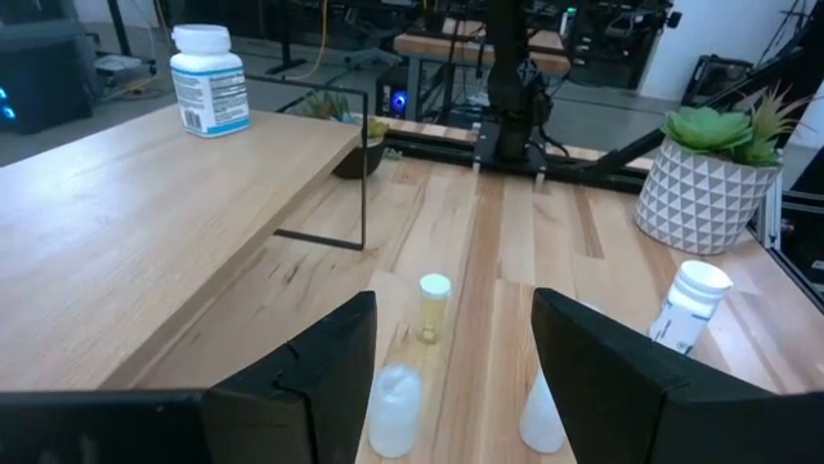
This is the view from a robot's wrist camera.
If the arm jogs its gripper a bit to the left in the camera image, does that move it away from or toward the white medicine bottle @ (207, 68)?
toward
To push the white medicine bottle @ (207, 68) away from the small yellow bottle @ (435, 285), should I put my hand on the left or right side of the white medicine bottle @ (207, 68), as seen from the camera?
right
